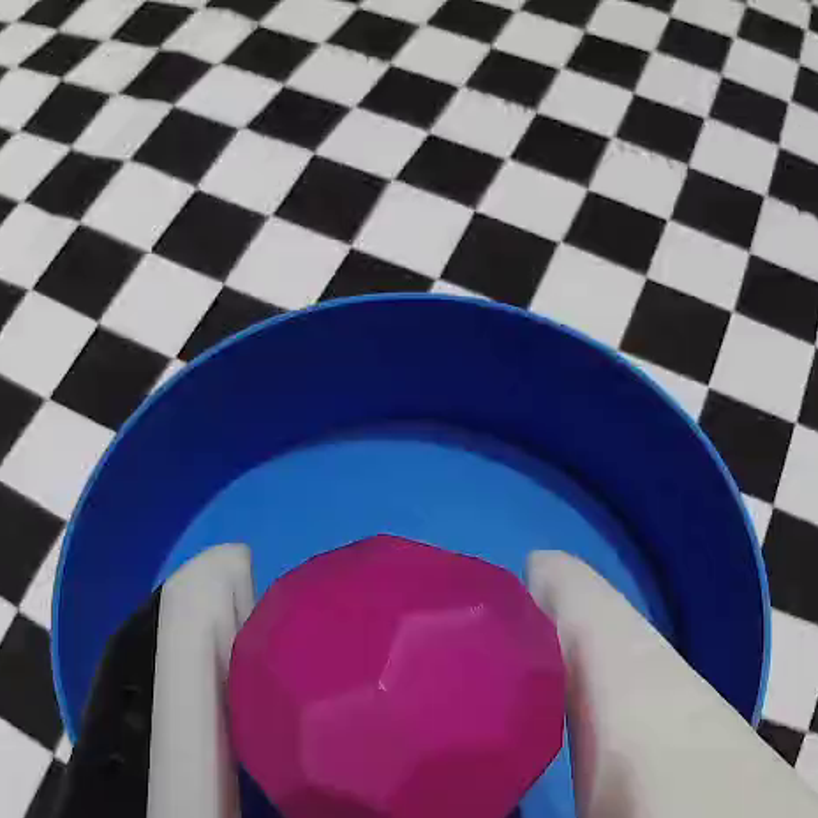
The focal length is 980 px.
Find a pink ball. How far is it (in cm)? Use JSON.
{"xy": [395, 691], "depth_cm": 8.0}
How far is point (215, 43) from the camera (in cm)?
23.6
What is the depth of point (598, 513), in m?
0.175
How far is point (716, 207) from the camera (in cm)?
21.3
